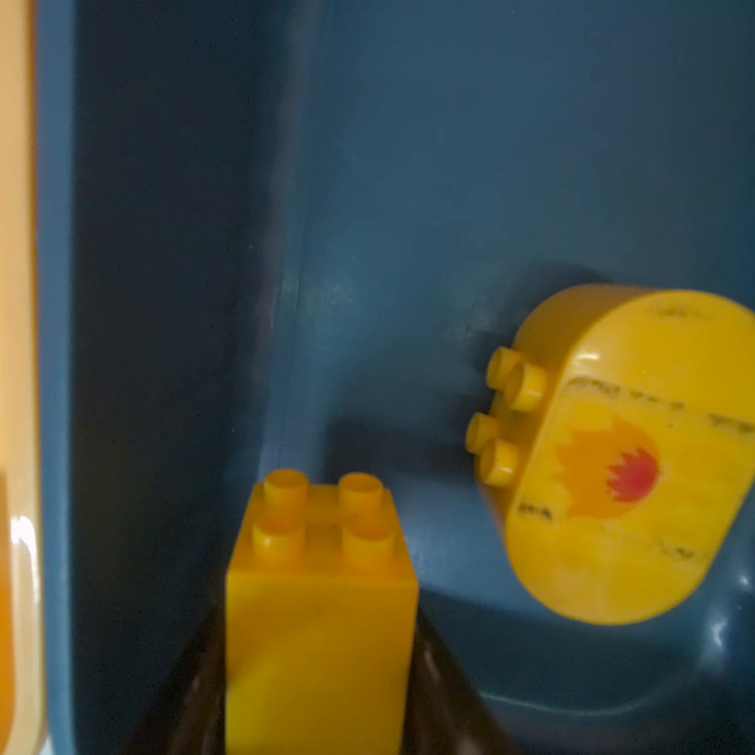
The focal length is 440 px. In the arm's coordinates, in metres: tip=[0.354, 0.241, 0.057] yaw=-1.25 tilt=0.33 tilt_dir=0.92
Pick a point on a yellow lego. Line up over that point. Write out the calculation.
Yellow lego: pixel (321, 576)
Going straight down, the gripper lands at: (307, 630)
Gap right in the picture ≈ 0.006 m
Gap up in the picture ≈ 0.023 m
Picture right, in the arm's axes = (cos(yaw), sin(yaw)) = (cos(-1.25), sin(-1.25)) = (0.315, -0.949)
Picture up, in the arm's axes = (-sin(yaw), cos(yaw)) = (0.949, 0.315)
Move = gap right · picture right + gap up · picture up = 0.006 · (0.315, -0.949) + 0.023 · (0.949, 0.315) = (0.024, 0.002) m
Target = tip + move = (0.354, 0.241) + (0.024, 0.002) = (0.378, 0.243) m
Distance to move = √(0.024² + 0.002²) = 0.024 m
Lined up already (within 0.02 m)? 0.024 ≥ 0.02, so no
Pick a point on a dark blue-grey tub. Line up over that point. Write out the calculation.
Dark blue-grey tub: pixel (330, 182)
Going straight down, the gripper lands at: (307, 630)
Gap right in the picture ≈ 0.000 m
Gap up in the picture ≈ 0.092 m
Picture right, in the arm's axes = (cos(yaw), sin(yaw)) = (cos(-1.25), sin(-1.25)) = (0.315, -0.949)
Picture up, in the arm's axes = (-sin(yaw), cos(yaw)) = (0.949, 0.315)
Move = gap right · picture right + gap up · picture up = 0.000 · (0.315, -0.949) + 0.092 · (0.949, 0.315) = (0.087, 0.029) m
Target = tip + move = (0.354, 0.241) + (0.087, 0.029) = (0.441, 0.270) m
Distance to move = √(0.087² + 0.029²) = 0.092 m
Lined up already (within 0.02 m)? 0.092 ≥ 0.02, so no
